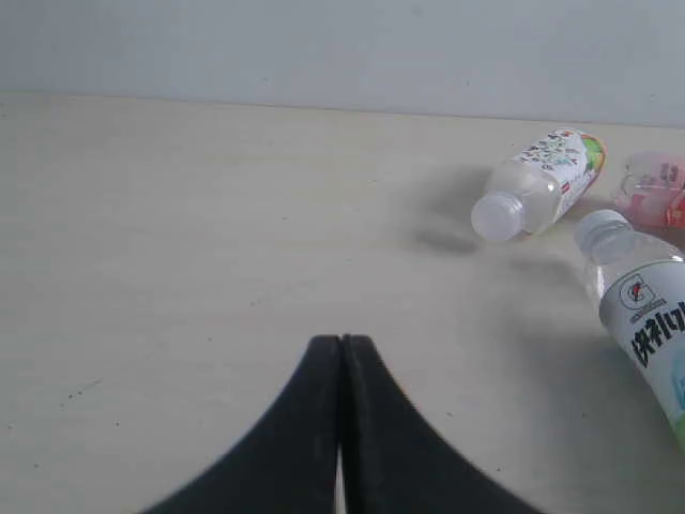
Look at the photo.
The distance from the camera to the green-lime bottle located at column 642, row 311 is 12.9 inches.
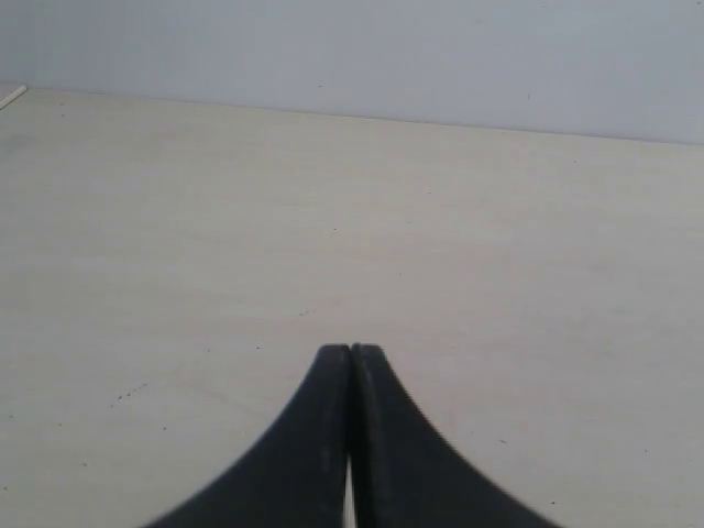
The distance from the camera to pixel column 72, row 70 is 24.8 inches.
